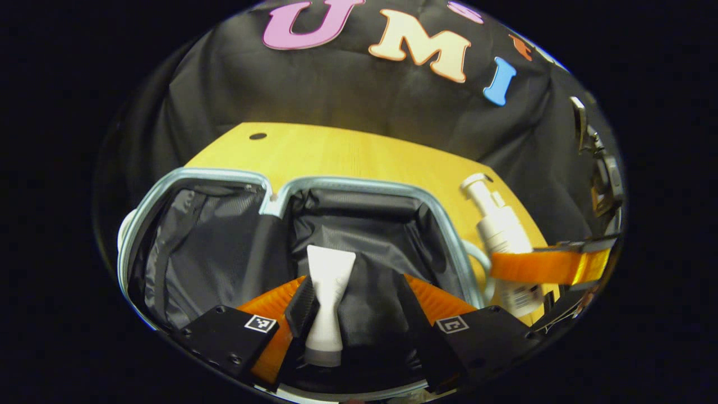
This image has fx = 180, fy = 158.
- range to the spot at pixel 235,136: 41.2 cm
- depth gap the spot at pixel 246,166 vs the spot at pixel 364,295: 13.4 cm
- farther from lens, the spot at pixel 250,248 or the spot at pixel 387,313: The spot at pixel 387,313
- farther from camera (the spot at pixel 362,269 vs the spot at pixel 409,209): The spot at pixel 409,209
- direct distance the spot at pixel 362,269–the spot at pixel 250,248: 13.9 cm
